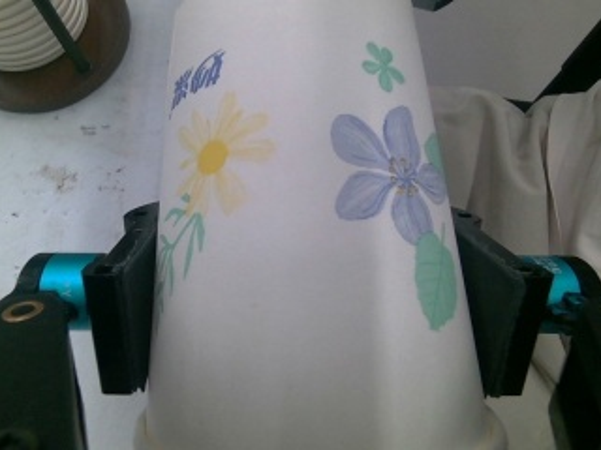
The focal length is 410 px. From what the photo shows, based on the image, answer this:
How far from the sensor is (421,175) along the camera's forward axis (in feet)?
0.250

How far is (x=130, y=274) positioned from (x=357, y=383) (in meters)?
0.043

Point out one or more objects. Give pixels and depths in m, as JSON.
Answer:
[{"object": "flowered paper cup", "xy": [305, 233], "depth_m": 0.068}]

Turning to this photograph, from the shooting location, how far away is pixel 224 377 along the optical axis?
64 millimetres

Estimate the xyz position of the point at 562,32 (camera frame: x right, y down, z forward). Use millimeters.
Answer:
(615, -455, 1020)

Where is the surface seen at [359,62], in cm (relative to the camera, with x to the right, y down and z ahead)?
(1.1, -3.0, 7.5)

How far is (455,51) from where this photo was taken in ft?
3.215

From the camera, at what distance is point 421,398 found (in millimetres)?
65

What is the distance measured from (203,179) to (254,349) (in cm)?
3.1

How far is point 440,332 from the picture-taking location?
2.75 inches

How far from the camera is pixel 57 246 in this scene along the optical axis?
20.0cm

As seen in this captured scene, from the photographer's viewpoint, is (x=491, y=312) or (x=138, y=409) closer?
(x=491, y=312)

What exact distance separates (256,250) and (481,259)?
0.143 feet

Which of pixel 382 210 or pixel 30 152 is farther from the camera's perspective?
pixel 30 152

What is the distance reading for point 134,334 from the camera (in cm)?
7.2

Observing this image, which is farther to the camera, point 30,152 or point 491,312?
point 30,152

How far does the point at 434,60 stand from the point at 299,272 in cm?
103.0

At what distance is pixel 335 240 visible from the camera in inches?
2.69
